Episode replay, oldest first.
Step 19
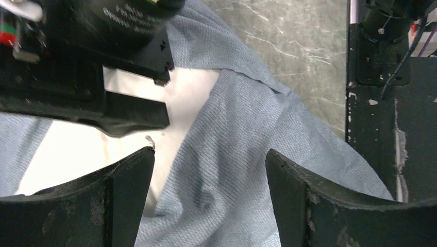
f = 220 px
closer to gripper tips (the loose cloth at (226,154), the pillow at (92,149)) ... The loose cloth.
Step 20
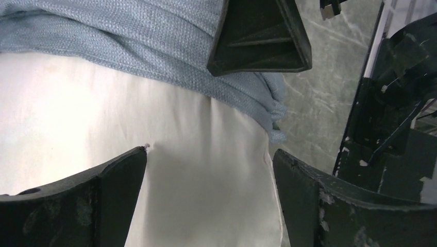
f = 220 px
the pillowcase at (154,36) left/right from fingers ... 0.04 m left.
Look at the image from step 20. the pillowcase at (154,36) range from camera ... 0.18 m.
